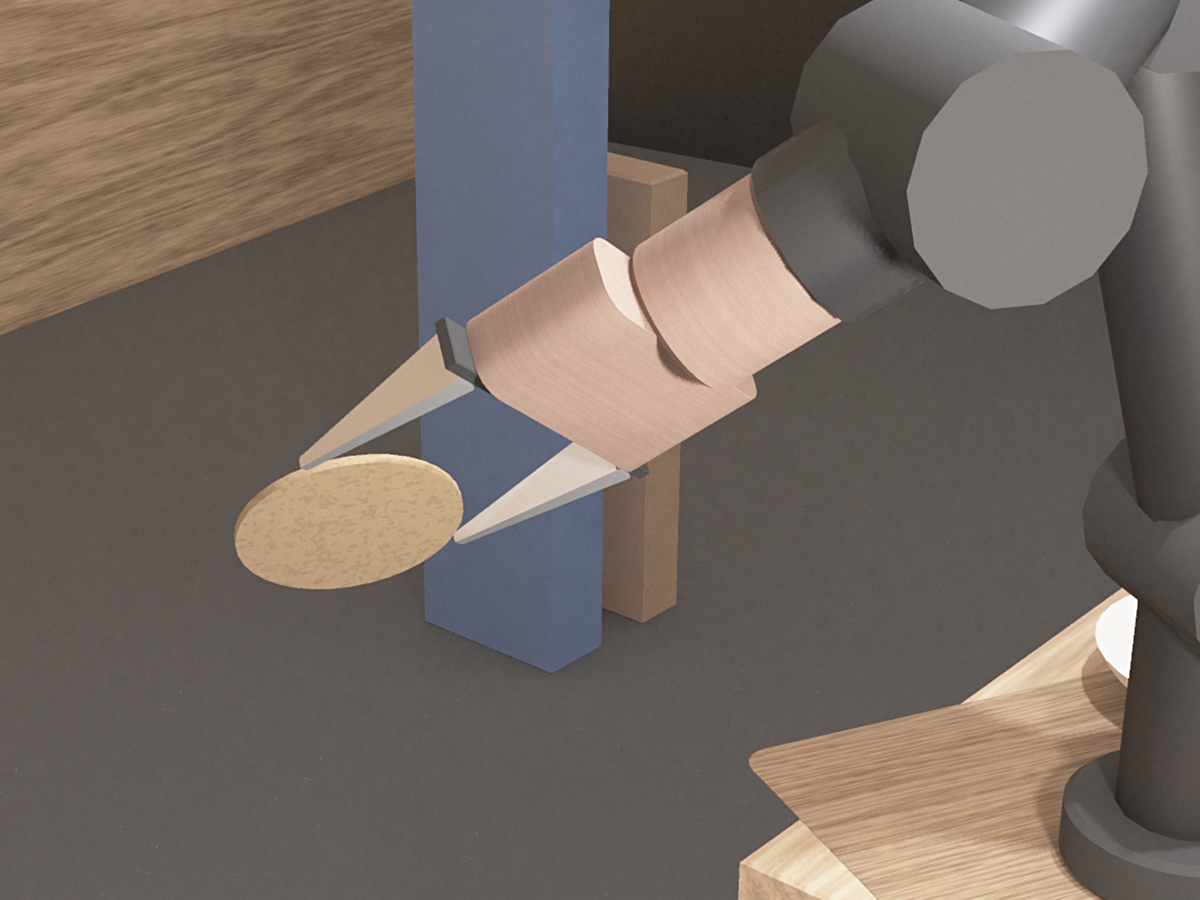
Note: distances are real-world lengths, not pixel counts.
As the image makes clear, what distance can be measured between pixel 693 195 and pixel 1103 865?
3720 mm

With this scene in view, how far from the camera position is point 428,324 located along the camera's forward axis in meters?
2.792

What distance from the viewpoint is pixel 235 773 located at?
2617mm

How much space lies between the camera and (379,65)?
4.687 m

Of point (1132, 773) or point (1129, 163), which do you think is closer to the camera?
point (1129, 163)

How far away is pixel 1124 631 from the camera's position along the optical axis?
1355mm

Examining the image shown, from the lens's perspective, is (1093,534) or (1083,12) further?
(1093,534)

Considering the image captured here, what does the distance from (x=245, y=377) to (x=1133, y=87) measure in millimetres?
2934

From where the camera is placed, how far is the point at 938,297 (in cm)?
418.8

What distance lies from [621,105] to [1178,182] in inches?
164.87

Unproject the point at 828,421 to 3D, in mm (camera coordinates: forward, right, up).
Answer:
(3625, 366, 46)

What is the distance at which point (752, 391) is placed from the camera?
3.007 ft

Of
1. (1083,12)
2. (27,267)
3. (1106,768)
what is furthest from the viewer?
(27,267)

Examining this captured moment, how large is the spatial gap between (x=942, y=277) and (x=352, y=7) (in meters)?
3.916

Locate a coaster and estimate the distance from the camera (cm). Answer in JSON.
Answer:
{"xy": [348, 521], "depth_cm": 94.9}

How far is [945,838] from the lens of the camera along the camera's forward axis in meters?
1.191

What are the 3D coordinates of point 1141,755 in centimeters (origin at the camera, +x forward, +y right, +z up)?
(112.8, 27.0, -15.2)

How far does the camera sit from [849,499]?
3.346 meters
